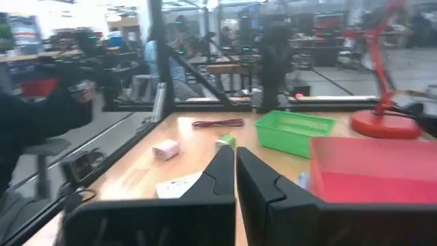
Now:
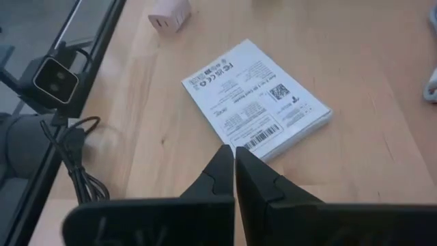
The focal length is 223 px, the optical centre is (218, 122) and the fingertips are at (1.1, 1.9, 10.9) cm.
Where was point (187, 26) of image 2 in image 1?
[173, 158]
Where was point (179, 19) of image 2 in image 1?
[170, 154]
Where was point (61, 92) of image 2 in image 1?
[79, 173]
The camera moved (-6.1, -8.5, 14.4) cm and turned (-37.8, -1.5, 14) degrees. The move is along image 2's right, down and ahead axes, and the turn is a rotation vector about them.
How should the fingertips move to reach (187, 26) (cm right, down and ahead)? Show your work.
Match in image 1: (173, 158)
Lens distortion: small
Corrected for the turn = (173, 158) rotated by (37.8, 1.5, -14) degrees = (166, 13)
Disparity in x = 166 - 187 = -21 px
Pixels from centre = 166 - 218 = -52 px
Depth = (focal length · move right - pixels from centre · move ahead) / disparity = (223 · (-6.1) - (-52) · 14.4) / (-21) = (-1360.3 - (-748.8)) / (-21) = -611.5 / (-21) = 29.1 cm
Right of the camera ≈ -4.0 cm
Down from the camera ≈ -12.7 cm
From the fingertips = (right, down, depth) - fingertips = (-4.0, -12.7, 29.1) - (1.1, 1.9, 10.9) = (-5.1, -14.6, 18.2) cm
If I closed now, would that point be between the fingertips? no
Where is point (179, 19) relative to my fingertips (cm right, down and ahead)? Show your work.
Match in image 1: (170, 154)
Lens distortion: small
Corrected for the turn = (170, 154) rotated by (37.8, 1.5, -14) degrees = (161, 10)
Disparity in x = 161 - 179 = -18 px
Pixels from centre = 161 - 218 = -57 px
Depth = (focal length · move right - pixels from centre · move ahead) / disparity = (223 · (-6.1) - (-57) · 14.4) / (-18) = (-1360.3 - (-820.8)) / (-18) = -539.5 / (-18) = 30.0 cm
Right of the camera ≈ -5.2 cm
Down from the camera ≈ -14.0 cm
From the fingertips = (right, down, depth) - fingertips = (-5.2, -14.0, 30.0) - (1.1, 1.9, 10.9) = (-6.3, -15.9, 19.1) cm
If I closed now, would that point be between the fingertips? no
